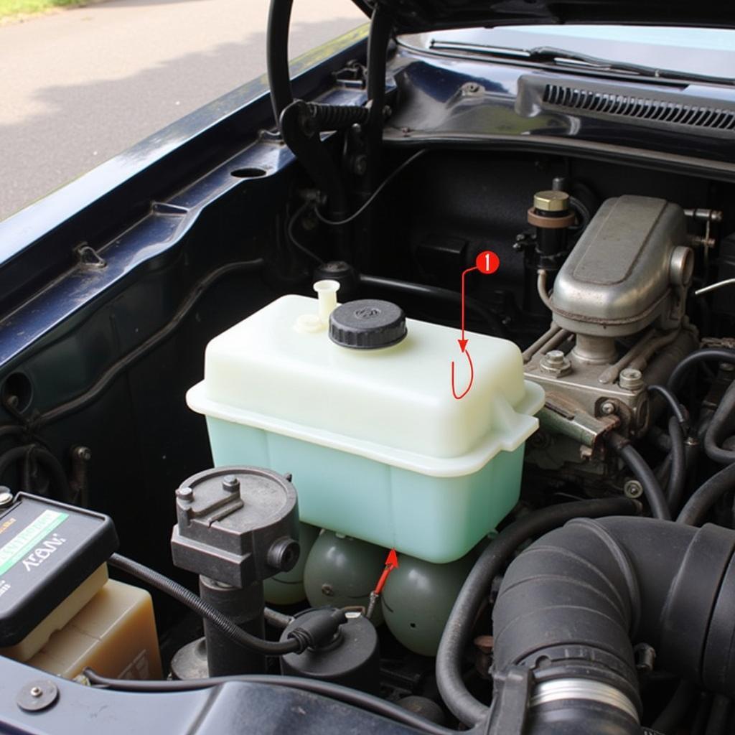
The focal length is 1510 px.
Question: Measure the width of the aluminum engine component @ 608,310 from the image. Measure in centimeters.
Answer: 15.5 centimeters

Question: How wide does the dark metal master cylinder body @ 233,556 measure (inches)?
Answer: 4.0 inches

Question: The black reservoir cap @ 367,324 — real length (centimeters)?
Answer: 6.8 centimeters

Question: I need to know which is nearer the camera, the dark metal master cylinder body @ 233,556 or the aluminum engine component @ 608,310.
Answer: The dark metal master cylinder body

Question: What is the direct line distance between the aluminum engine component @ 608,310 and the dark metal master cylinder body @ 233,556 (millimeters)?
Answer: 484 millimeters

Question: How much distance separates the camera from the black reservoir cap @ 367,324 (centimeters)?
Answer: 134.9 centimeters

